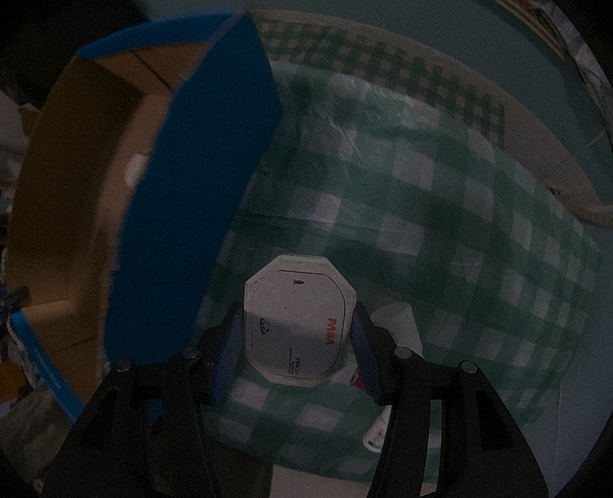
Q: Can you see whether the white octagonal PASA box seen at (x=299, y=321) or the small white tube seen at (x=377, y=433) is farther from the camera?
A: The small white tube
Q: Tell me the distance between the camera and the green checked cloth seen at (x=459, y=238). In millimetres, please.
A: 161 millimetres
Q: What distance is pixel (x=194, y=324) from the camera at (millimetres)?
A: 183 millimetres
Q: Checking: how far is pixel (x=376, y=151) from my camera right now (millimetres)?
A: 168 millimetres
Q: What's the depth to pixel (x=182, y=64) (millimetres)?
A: 124 millimetres
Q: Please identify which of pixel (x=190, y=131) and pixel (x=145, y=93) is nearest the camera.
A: Pixel (x=190, y=131)
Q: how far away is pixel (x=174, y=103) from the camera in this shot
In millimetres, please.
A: 68 millimetres
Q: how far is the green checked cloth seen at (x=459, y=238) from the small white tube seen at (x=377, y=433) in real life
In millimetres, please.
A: 178 millimetres
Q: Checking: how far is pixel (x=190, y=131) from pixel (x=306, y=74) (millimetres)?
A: 148 millimetres
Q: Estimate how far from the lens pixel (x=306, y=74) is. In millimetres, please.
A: 172 millimetres
